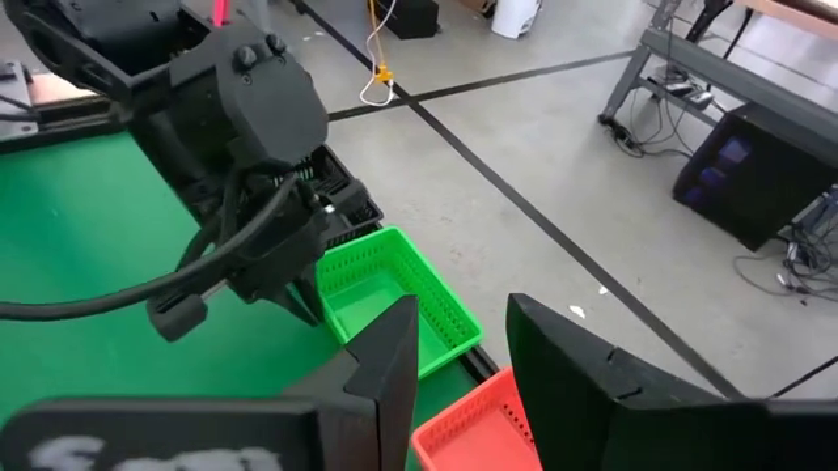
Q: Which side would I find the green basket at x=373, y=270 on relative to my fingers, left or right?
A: Looks like left.
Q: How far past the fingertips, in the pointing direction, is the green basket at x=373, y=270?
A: 0.328 m in the pointing direction.
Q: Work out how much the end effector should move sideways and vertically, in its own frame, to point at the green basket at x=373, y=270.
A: Go 0.063 m left and 0.139 m down.
